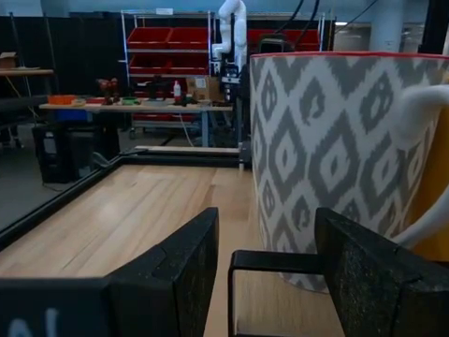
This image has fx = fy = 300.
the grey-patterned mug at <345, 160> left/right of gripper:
right
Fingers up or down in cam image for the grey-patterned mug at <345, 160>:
up
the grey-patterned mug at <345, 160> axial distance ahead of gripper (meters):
0.028
